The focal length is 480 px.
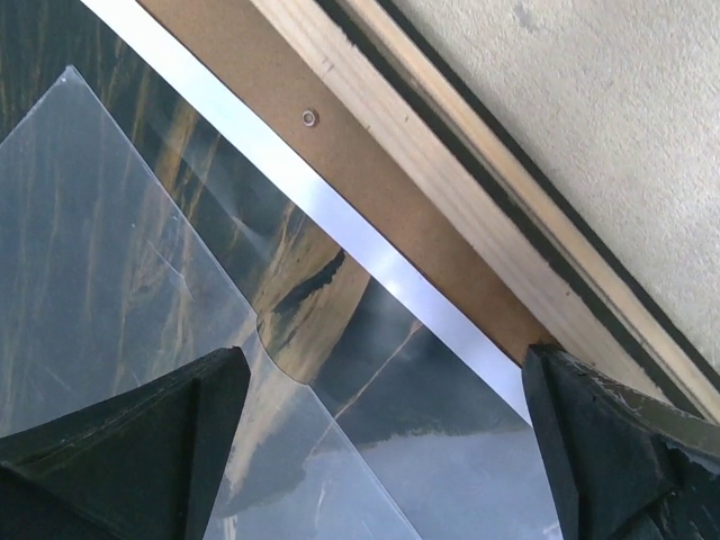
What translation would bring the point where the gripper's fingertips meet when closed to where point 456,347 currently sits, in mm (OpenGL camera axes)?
(24, 0, -13)

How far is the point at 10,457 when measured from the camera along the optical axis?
0.072 m

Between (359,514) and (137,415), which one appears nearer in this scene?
(137,415)

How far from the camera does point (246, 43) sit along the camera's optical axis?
0.513 feet

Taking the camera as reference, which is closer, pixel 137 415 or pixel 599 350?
pixel 137 415

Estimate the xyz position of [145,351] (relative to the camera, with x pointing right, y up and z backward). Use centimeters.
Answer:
(-8.7, -3.4, -20.8)

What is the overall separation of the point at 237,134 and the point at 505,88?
0.289 feet

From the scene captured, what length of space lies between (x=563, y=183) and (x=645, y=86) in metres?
0.033

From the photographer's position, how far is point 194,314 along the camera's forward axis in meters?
0.194

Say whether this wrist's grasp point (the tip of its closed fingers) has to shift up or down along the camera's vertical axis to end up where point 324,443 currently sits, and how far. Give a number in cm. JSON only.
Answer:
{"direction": "down", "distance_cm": 4.2}

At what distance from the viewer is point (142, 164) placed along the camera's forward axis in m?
0.182

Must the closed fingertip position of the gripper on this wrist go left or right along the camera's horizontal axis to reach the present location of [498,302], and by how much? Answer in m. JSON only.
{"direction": "right", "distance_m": 0.036}

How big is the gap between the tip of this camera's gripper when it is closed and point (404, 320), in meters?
0.020

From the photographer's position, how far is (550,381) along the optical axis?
0.129 metres

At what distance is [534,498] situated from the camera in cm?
16.7

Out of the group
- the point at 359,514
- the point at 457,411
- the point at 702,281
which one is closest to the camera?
the point at 702,281

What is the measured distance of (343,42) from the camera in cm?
14.6

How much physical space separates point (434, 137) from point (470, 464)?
0.115 meters

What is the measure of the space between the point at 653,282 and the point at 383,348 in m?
0.090

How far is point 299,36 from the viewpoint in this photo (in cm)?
15.0

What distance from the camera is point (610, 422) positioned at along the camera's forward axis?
8.9 centimetres

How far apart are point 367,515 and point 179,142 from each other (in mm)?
159

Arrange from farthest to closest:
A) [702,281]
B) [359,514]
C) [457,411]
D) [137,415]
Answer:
[359,514], [457,411], [702,281], [137,415]

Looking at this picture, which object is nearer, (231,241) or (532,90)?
(532,90)

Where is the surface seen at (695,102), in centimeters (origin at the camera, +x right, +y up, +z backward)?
(8.9, 4.4, -11.8)

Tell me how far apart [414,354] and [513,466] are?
5.4 cm

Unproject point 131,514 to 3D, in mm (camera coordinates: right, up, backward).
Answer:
(-41, -45, -92)
